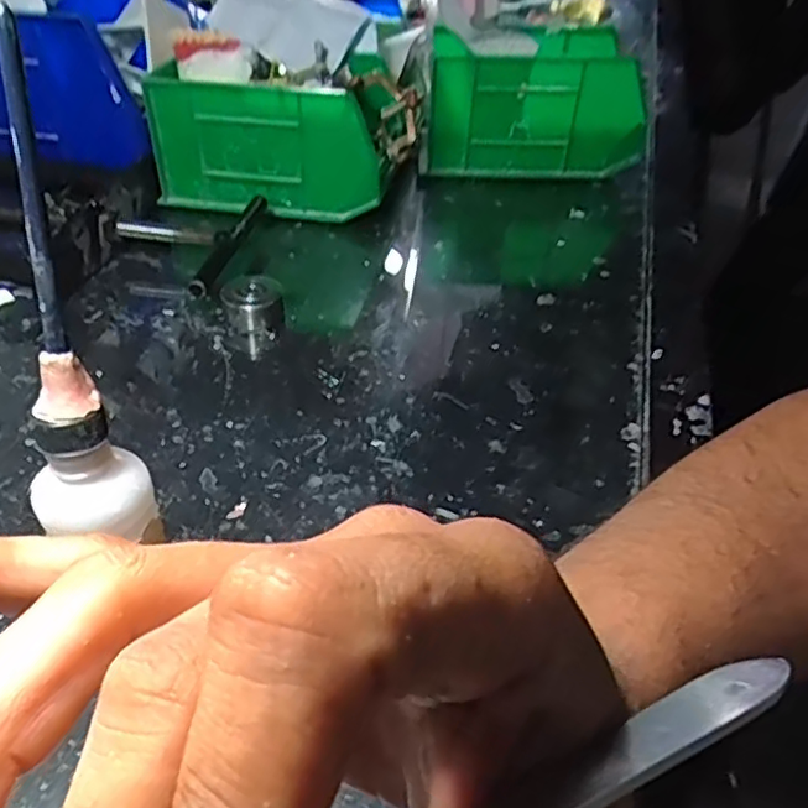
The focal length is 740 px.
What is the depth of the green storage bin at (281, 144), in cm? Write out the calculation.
Edges: (151, 144), (390, 168)
Actual size: about 17.6 cm
Size in pixels = sqrt((390 - 151)^2 + (168 - 144)^2) = 240 px
Depth = focal length * actual size / size in pixels = 740 * 17.6 / 240 = 54.3 cm
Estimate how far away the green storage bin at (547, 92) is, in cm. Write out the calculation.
Edges: (426, 104), (646, 104)
Actual size: about 17.8 cm
Size in pixels = 646 - 426 = 220 px
Depth = focal length * actual size / size in pixels = 740 * 17.8 / 220 = 59.9 cm
